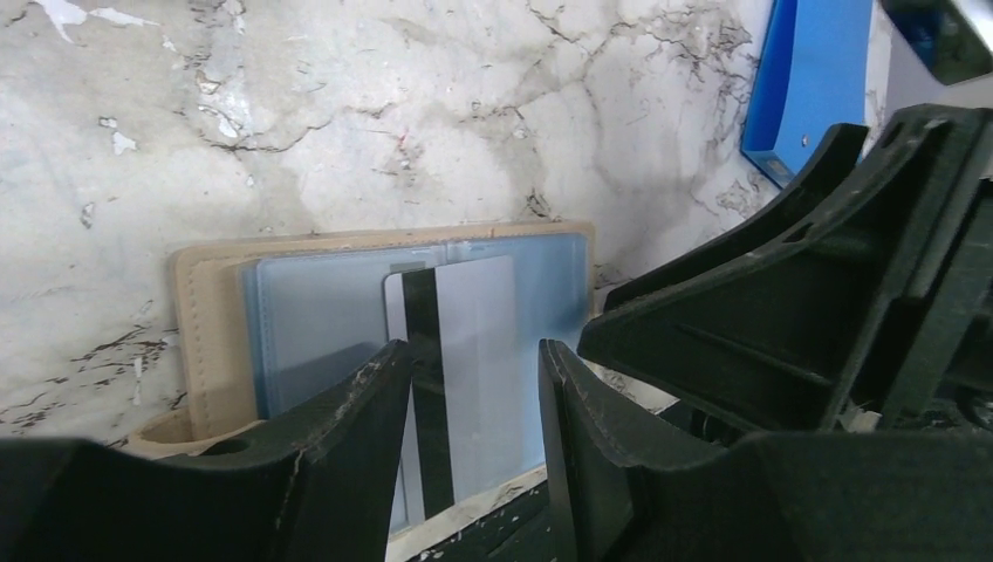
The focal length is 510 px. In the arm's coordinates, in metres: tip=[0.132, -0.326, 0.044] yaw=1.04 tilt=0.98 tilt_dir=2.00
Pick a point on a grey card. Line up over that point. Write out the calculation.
Grey card: pixel (463, 341)
Where the gripper would land: (430, 337)
Error right in the picture: about 0.014 m
Error up in the picture: about -0.004 m
Picture right, in the arm's axes = (cos(yaw), sin(yaw)) = (cos(1.04), sin(1.04)) = (0.506, 0.862)
Picture up, in the arm's axes = (-sin(yaw), cos(yaw)) = (-0.862, 0.506)
Move = error right * picture right + error up * picture up = 0.014 * (0.506, 0.862) + (-0.004) * (-0.862, 0.506) = (0.011, 0.010) m
New position = tip + move = (0.132, -0.326) + (0.011, 0.010) = (0.143, -0.316) m
Distance to move = sqrt(0.011^2 + 0.010^2) = 0.015 m
Lined up to begin with (within 0.02 m)? 0.015 < 0.02, so yes
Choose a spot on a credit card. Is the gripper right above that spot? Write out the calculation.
Credit card: pixel (468, 310)
Where the gripper would land: (430, 337)
Error right in the picture: about 0.016 m
Error up in the picture: about 0.007 m
Picture right, in the arm's axes = (cos(yaw), sin(yaw)) = (cos(1.04), sin(1.04)) = (0.506, 0.862)
Picture up, in the arm's axes = (-sin(yaw), cos(yaw)) = (-0.862, 0.506)
Move = error right * picture right + error up * picture up = 0.016 * (0.506, 0.862) + 0.007 * (-0.862, 0.506) = (0.002, 0.017) m
New position = tip + move = (0.132, -0.326) + (0.002, 0.017) = (0.134, -0.309) m
Distance to move = sqrt(0.002^2 + 0.017^2) = 0.017 m
Lined up (within 0.02 m)? 0.017 < 0.02, so yes
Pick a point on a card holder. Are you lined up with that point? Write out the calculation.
Card holder: pixel (305, 316)
Where the gripper would land: (430, 337)
Error right in the picture: about -0.040 m
Error up in the picture: about 0.011 m
Picture right, in the arm's axes = (cos(yaw), sin(yaw)) = (cos(1.04), sin(1.04)) = (0.506, 0.862)
Picture up, in the arm's axes = (-sin(yaw), cos(yaw)) = (-0.862, 0.506)
Move = error right * picture right + error up * picture up = -0.040 * (0.506, 0.862) + 0.011 * (-0.862, 0.506) = (-0.030, -0.029) m
New position = tip + move = (0.132, -0.326) + (-0.030, -0.029) = (0.102, -0.355) m
Distance to move = sqrt((-0.030)^2 + (-0.029)^2) = 0.042 m
Lined up (within 0.02 m)? 0.042 >= 0.02, so no
